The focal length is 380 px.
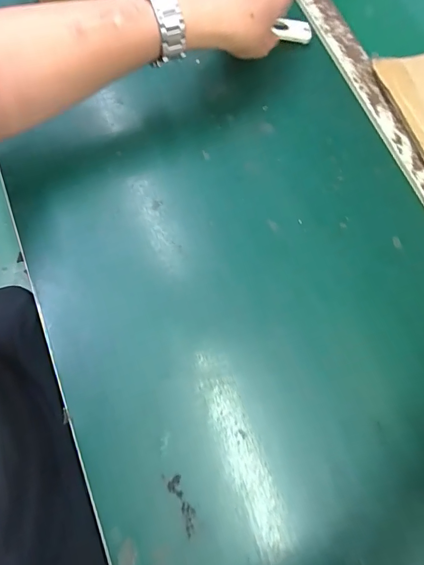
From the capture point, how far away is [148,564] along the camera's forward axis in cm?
31.0

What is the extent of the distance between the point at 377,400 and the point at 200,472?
0.172 meters

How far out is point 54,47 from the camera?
0.258m

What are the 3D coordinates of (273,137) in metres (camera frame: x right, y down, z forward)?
(0.066, -0.160, 0.409)

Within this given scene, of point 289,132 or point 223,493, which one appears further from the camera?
point 289,132

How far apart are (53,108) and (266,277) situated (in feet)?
0.821

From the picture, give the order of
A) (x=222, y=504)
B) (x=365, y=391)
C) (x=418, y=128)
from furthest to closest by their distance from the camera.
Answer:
(x=418, y=128) > (x=365, y=391) > (x=222, y=504)

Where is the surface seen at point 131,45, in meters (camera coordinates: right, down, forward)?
(-0.064, -0.191, 0.282)

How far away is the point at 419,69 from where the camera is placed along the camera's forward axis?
445mm

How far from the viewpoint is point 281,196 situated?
394 mm

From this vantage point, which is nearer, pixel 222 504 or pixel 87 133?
pixel 222 504

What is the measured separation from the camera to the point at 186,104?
40.1 cm

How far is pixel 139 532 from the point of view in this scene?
0.314 m

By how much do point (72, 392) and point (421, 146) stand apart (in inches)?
17.33

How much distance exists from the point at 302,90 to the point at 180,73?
5.51 inches

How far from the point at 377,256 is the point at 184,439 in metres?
0.251

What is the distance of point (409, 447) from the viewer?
37.1 cm

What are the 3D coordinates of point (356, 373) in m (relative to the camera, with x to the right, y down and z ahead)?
(0.132, 0.081, 0.381)

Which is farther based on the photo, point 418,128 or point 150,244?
point 418,128

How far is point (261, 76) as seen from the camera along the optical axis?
418 mm

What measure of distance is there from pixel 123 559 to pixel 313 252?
0.993 feet

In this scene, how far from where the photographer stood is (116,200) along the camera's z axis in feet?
1.210

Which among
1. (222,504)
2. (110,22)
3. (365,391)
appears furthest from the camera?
(365,391)
